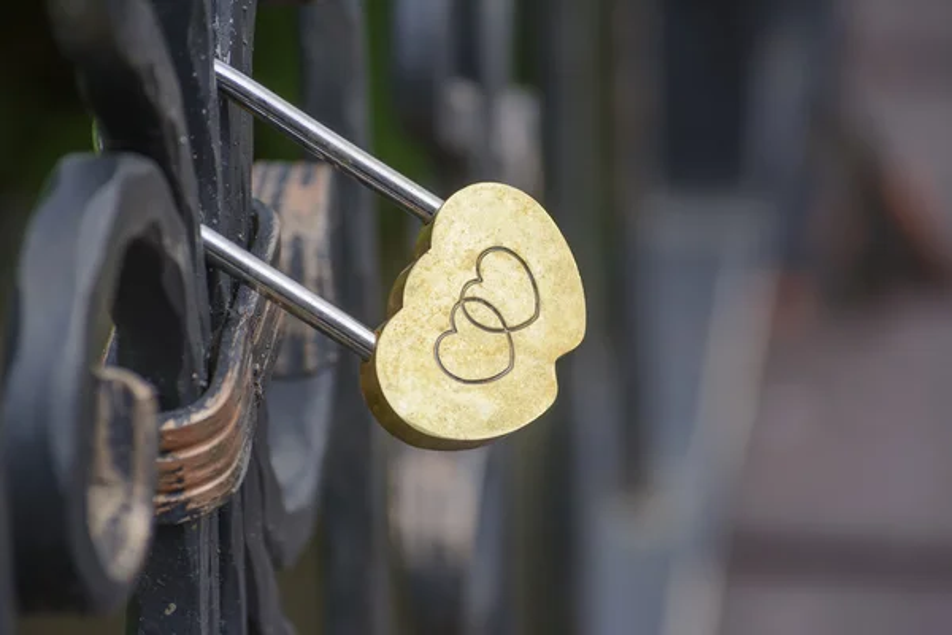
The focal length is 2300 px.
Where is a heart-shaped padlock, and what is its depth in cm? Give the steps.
Location: (440, 300)
Edges: (218, 78), (551, 402)
Size in pixels = √((551 - 218)² + (402 - 78)²) = 465 px
True size ≈ 8.3 cm
Depth = focal length · true size / size in pixels = 2300 · 8.3 / 465 = 41.1 cm
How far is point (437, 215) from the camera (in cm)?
41.7
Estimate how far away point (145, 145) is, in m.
0.391
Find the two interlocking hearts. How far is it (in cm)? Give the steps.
Location: (489, 318)
Edges: (460, 381), (518, 254)
Size in pixels = √((518 - 460)² + (381 - 254)²) = 140 px
True size ≈ 2.5 cm
Depth = focal length · true size / size in pixels = 2300 · 2.5 / 140 = 41.1 cm
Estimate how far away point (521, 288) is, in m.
0.417
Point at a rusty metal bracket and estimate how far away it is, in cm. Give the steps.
Location: (224, 404)
Edges: (180, 521), (275, 216)
Size in pixels = √((275 - 180)² + (521 - 216)²) = 319 px
True size ≈ 5.6 cm
Depth = focal length · true size / size in pixels = 2300 · 5.6 / 319 = 40.4 cm
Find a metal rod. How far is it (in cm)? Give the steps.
Location: (326, 143)
Edges: (214, 70), (435, 213)
Size in pixels = √((435 - 214)² + (213 - 70)²) = 263 px
True size ≈ 4.9 cm
Depth = focal length · true size / size in pixels = 2300 · 4.9 / 263 = 42.9 cm
